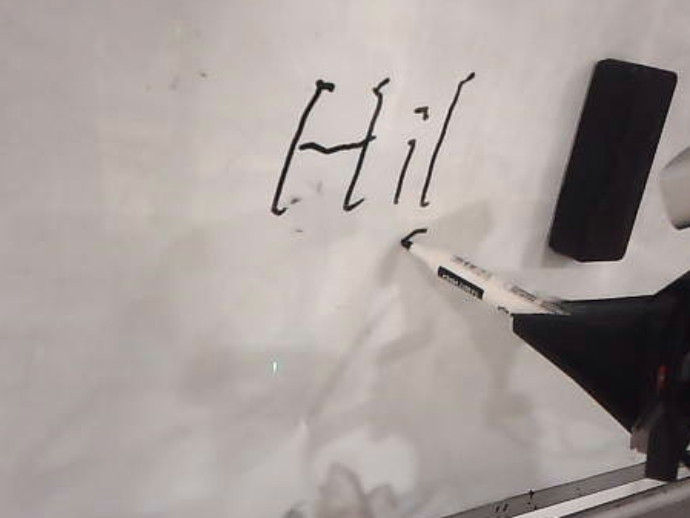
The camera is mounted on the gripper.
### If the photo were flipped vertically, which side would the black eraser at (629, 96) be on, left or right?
right

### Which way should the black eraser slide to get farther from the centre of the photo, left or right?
right

